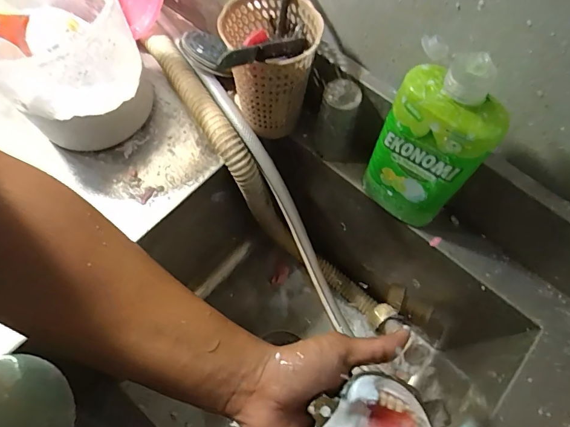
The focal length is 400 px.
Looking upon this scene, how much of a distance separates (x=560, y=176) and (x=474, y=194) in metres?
0.078

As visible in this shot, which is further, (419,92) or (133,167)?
(133,167)

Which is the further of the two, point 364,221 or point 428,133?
point 364,221

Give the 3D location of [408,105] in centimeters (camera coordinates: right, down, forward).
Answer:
(10.6, -9.2, 34.5)

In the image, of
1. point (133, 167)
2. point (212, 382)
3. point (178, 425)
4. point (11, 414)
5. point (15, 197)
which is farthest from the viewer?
point (178, 425)

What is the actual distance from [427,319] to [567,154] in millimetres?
403

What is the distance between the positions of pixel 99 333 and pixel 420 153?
1.009ft

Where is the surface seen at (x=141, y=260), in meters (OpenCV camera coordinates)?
(-0.107, 0.035, 0.301)

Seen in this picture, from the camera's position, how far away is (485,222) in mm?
449

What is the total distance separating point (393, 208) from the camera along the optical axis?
1.522ft

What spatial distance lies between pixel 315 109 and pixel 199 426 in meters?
0.518

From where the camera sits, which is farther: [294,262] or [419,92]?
[294,262]

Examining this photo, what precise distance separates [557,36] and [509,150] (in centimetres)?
12.1

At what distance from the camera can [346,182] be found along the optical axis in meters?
0.503

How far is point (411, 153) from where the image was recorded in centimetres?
38.7

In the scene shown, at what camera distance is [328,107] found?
0.439m

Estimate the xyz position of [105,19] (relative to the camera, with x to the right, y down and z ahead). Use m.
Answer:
(-0.174, -0.189, 0.400)

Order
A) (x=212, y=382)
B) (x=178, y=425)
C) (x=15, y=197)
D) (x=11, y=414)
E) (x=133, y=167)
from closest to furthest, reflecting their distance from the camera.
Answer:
(x=15, y=197)
(x=212, y=382)
(x=11, y=414)
(x=133, y=167)
(x=178, y=425)

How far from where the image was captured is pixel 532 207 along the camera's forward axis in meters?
0.391

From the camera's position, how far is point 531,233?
16.42 inches

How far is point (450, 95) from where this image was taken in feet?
1.051

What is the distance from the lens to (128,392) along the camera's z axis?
0.648m

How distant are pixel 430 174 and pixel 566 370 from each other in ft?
0.833
